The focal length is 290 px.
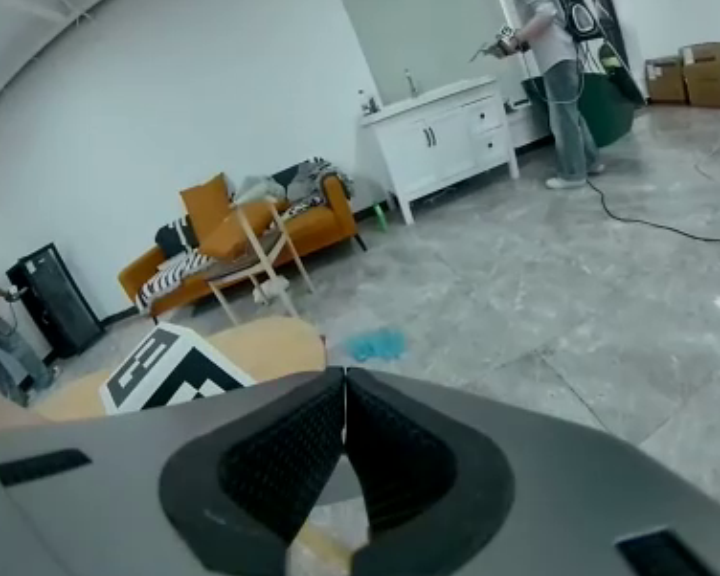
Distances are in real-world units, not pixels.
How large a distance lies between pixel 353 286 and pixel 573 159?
1.512 m

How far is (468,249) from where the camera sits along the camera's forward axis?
4.744 ft

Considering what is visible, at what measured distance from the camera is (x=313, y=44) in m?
1.665

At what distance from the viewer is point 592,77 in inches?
55.96

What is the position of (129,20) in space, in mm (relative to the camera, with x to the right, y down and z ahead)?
(-1869, -2045, 1259)

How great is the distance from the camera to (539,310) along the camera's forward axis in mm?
954

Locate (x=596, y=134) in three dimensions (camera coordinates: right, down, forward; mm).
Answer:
(1966, -1142, 1764)

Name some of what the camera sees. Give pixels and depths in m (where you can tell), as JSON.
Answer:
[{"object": "standing person", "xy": [546, 60], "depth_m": 1.110}, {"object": "orange sofa", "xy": [244, 238]}]

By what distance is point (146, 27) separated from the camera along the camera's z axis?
1.333 m

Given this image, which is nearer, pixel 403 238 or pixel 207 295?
pixel 403 238

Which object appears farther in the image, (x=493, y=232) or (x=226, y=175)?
(x=226, y=175)

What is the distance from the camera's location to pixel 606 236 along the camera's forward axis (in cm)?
106.9

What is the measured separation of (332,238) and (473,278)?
884 millimetres

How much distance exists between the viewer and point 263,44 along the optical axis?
5.259ft

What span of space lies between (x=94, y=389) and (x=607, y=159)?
2983mm

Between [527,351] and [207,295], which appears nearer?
[527,351]

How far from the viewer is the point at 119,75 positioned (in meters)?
1.468

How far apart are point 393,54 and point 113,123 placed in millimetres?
2414
